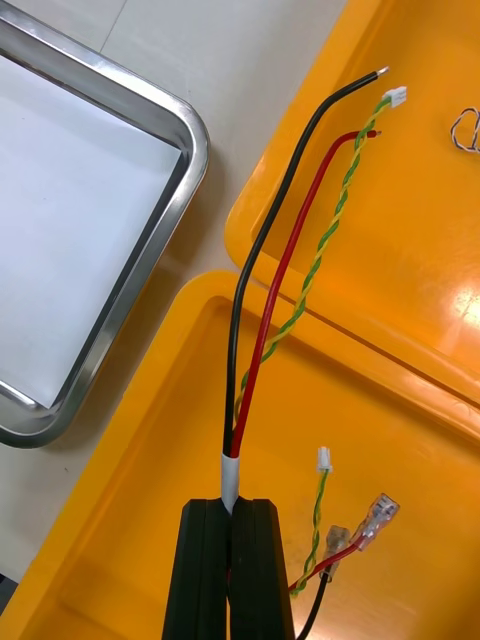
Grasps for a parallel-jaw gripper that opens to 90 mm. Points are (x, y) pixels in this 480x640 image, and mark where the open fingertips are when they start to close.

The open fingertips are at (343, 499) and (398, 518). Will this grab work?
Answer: Yes

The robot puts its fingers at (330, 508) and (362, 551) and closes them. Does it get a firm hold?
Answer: Yes

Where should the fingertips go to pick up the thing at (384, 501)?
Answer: [[317, 518], [354, 557]]

